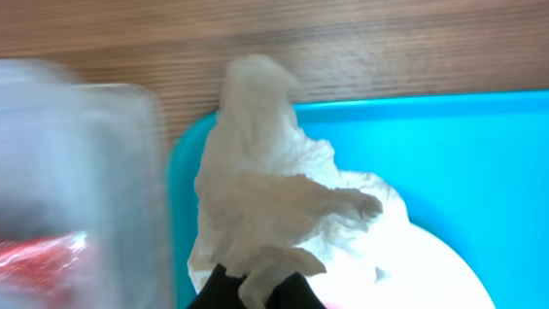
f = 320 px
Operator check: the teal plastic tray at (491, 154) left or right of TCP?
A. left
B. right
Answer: B
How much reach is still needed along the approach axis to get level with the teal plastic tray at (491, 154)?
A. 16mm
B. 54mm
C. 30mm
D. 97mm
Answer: D
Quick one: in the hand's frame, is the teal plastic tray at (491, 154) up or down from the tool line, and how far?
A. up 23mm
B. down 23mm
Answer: B
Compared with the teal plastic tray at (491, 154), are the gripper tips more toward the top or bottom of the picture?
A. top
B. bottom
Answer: B
